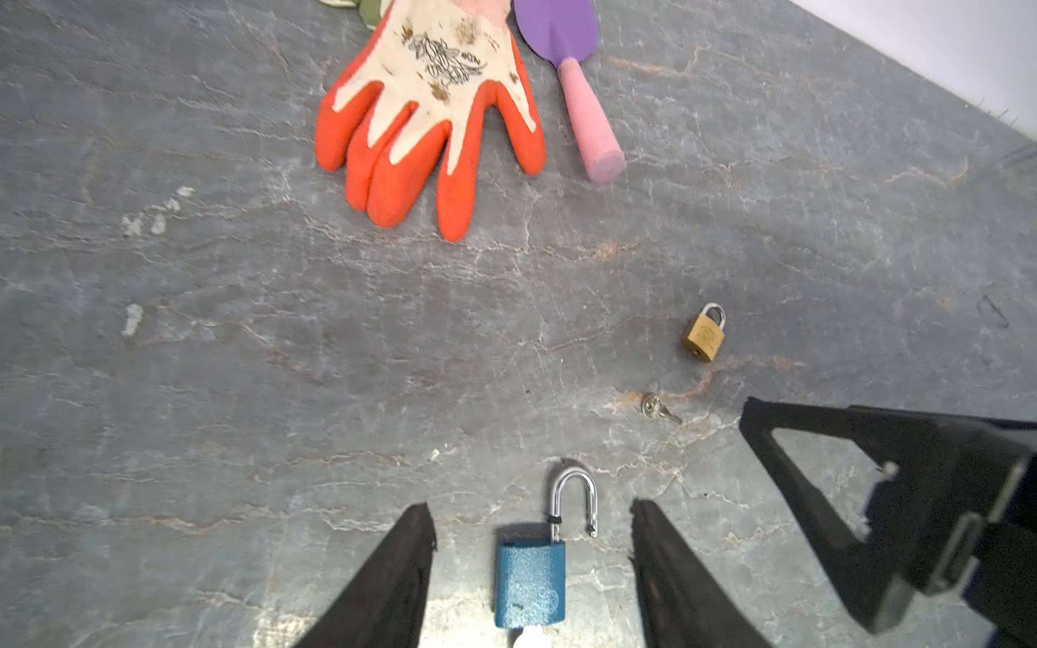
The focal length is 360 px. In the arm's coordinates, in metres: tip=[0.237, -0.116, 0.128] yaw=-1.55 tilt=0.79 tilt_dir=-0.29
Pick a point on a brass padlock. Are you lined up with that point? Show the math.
Brass padlock: pixel (704, 338)
Going straight down, the gripper lands at: (457, 477)
Offset right in the image ~ 0.169 m
Offset up in the image ~ 0.082 m
Image right, in the arm's axes = (cos(yaw), sin(yaw)) = (cos(-1.55), sin(-1.55)) = (0.021, -1.000)
Image up, in the arm's axes = (-sin(yaw), cos(yaw)) = (1.000, 0.021)
Move = offset right * image right + offset up * image up = 0.169 * (0.021, -1.000) + 0.082 * (1.000, 0.021) = (0.086, -0.167) m
New position = tip + move = (0.237, -0.116) + (0.086, -0.167) = (0.323, -0.283) m
Distance to move = sqrt(0.086**2 + (-0.167)**2) = 0.188 m
Lined up (within 0.02 m)? 0.188 >= 0.02, so no
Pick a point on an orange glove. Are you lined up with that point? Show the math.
Orange glove: pixel (437, 66)
Going straight down, the gripper lands at: (457, 477)
Offset right in the image ~ -0.027 m
Offset up in the image ~ 0.242 m
Image right, in the arm's axes = (cos(yaw), sin(yaw)) = (cos(-1.55), sin(-1.55)) = (0.021, -1.000)
Image up, in the arm's axes = (-sin(yaw), cos(yaw)) = (1.000, 0.021)
Move = offset right * image right + offset up * image up = -0.027 * (0.021, -1.000) + 0.242 * (1.000, 0.021) = (0.241, 0.032) m
New position = tip + move = (0.237, -0.116) + (0.241, 0.032) = (0.478, -0.084) m
Distance to move = sqrt(0.241**2 + 0.032**2) = 0.243 m
Lined up (within 0.02 m)? 0.243 >= 0.02, so no
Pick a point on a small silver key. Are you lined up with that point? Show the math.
Small silver key: pixel (653, 408)
Going straight down, the gripper lands at: (457, 477)
Offset right in the image ~ 0.130 m
Offset up in the image ~ 0.036 m
Image right, in the arm's axes = (cos(yaw), sin(yaw)) = (cos(-1.55), sin(-1.55)) = (0.021, -1.000)
Image up, in the arm's axes = (-sin(yaw), cos(yaw)) = (1.000, 0.021)
Move = offset right * image right + offset up * image up = 0.130 * (0.021, -1.000) + 0.036 * (1.000, 0.021) = (0.039, -0.129) m
New position = tip + move = (0.237, -0.116) + (0.039, -0.129) = (0.276, -0.245) m
Distance to move = sqrt(0.039**2 + (-0.129)**2) = 0.135 m
Lined up (within 0.02 m)? 0.135 >= 0.02, so no
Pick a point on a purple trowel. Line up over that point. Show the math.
Purple trowel: pixel (556, 23)
Going straight down, the gripper lands at: (457, 477)
Offset right in the image ~ 0.063 m
Offset up in the image ~ 0.320 m
Image right, in the arm's axes = (cos(yaw), sin(yaw)) = (cos(-1.55), sin(-1.55)) = (0.021, -1.000)
Image up, in the arm's axes = (-sin(yaw), cos(yaw)) = (1.000, 0.021)
Move = offset right * image right + offset up * image up = 0.063 * (0.021, -1.000) + 0.320 * (1.000, 0.021) = (0.321, -0.056) m
New position = tip + move = (0.237, -0.116) + (0.321, -0.056) = (0.558, -0.172) m
Distance to move = sqrt(0.321**2 + (-0.056)**2) = 0.326 m
Lined up already (within 0.02 m)? 0.326 >= 0.02, so no
